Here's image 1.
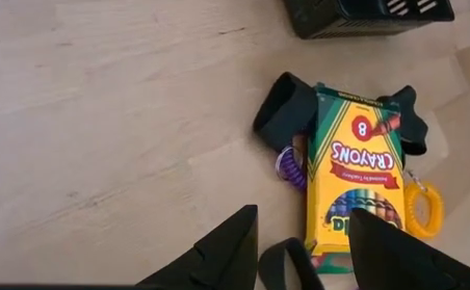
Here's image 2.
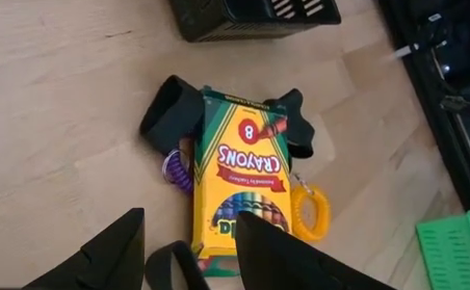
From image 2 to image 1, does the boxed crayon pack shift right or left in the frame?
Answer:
right
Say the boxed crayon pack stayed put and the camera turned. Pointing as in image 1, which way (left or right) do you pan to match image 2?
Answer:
right
